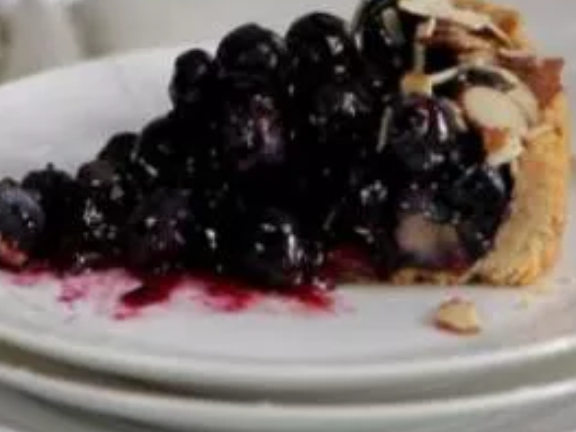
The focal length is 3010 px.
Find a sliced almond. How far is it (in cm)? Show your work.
Location: (445, 12)
Edges: (401, 1), (491, 25)
Size in pixels = √((491 - 401)² + (25 - 1)²) = 93 px
True size ≈ 1.9 cm
Depth = focal length × true size / size in pixels = 3010 × 1.9 / 93 = 61.5 cm
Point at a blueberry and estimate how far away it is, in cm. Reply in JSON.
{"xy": [7, 224], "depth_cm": 57.8}
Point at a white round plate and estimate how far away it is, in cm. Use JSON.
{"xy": [279, 347], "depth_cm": 54.9}
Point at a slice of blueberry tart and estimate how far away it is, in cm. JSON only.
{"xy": [323, 158], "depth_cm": 58.7}
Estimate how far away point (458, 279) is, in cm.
58.0
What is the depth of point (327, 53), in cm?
59.4
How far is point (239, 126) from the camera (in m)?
0.58
